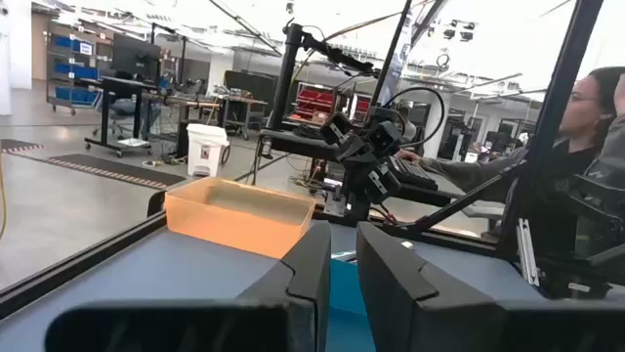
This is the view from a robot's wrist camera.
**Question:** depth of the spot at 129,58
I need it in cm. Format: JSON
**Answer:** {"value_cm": 394.8}

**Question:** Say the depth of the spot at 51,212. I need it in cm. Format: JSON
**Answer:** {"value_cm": 233.2}

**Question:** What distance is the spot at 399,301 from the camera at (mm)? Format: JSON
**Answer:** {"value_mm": 68}

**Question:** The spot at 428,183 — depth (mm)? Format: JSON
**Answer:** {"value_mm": 1107}

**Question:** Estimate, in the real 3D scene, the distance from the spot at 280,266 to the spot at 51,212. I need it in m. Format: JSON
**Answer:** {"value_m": 3.001}

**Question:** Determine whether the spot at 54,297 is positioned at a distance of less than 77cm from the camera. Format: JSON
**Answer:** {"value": true}

